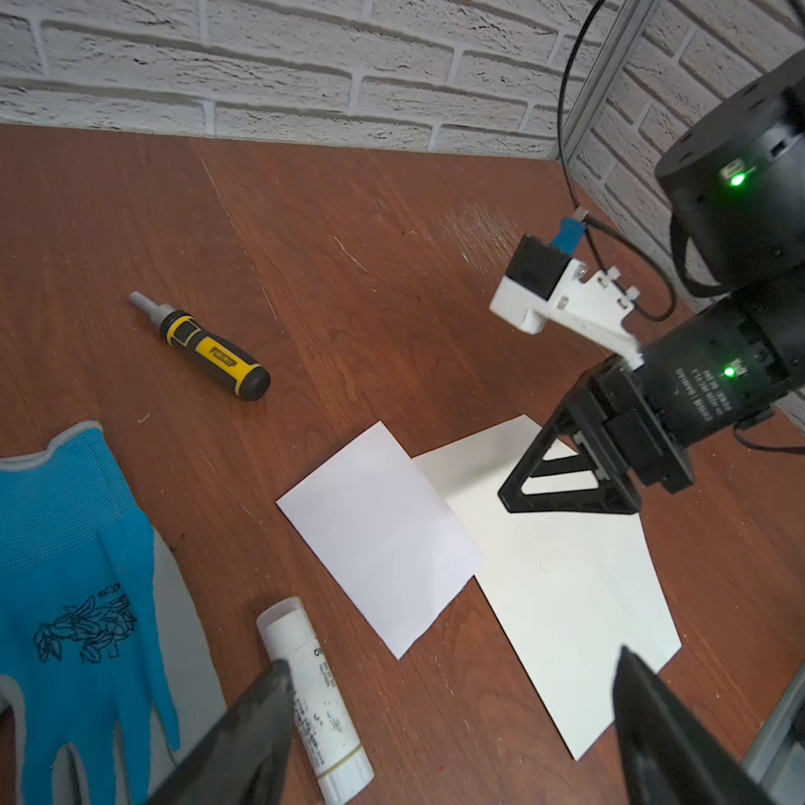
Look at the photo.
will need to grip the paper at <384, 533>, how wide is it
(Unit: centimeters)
8.7
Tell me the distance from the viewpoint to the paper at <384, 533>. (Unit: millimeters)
314
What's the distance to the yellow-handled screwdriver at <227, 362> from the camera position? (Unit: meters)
0.323
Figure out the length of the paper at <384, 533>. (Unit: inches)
4.9
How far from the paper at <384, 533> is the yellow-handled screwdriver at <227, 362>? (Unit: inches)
6.3
